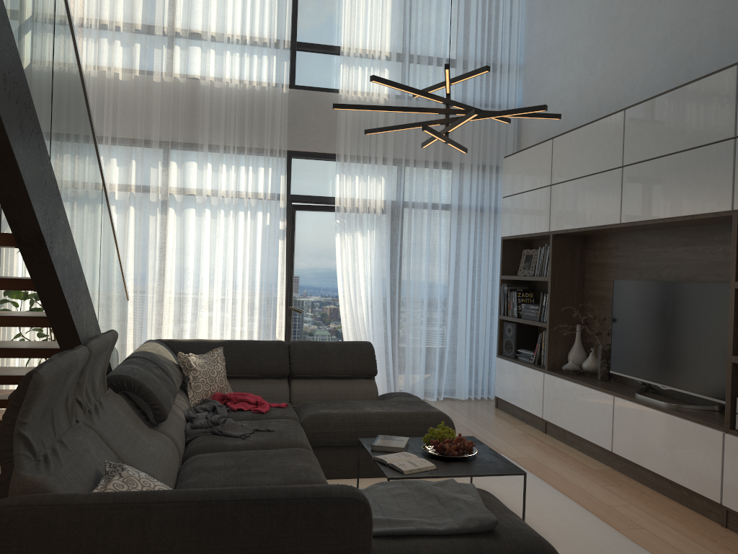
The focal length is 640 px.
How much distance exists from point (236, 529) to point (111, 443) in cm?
93

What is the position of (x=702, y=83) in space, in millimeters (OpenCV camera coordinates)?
(1908, -1108, 3659)

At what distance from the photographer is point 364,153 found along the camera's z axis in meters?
6.36

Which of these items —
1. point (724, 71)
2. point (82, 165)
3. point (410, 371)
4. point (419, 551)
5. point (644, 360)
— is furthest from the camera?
point (410, 371)

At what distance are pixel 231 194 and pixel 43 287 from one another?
3776 millimetres

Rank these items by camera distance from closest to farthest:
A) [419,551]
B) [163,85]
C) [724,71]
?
1. [419,551]
2. [724,71]
3. [163,85]

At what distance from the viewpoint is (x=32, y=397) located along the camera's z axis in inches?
70.0

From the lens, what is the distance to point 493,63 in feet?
22.2

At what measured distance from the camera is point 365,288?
6.28 metres

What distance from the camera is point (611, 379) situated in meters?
4.89

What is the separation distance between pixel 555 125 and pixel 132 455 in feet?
16.1

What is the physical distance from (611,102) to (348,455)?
347 centimetres

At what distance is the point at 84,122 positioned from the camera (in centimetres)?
305

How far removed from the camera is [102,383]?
2905 millimetres

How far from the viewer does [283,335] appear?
20.4 feet

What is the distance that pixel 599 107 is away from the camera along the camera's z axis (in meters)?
5.30

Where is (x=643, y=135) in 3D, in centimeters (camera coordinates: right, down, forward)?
(179, -93, 418)

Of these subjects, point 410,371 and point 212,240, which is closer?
point 212,240

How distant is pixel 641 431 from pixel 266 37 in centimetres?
483

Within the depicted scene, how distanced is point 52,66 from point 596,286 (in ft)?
13.9

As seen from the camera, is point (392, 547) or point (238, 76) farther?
point (238, 76)

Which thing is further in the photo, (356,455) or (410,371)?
(410,371)

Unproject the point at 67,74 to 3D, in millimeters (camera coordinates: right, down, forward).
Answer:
(-1278, -857, 2708)
